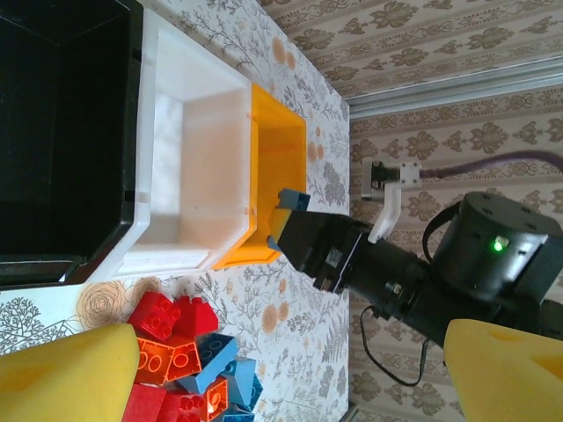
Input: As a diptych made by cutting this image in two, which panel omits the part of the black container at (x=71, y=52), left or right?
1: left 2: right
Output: 2
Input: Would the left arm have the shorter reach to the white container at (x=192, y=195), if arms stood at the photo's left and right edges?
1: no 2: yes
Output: 2
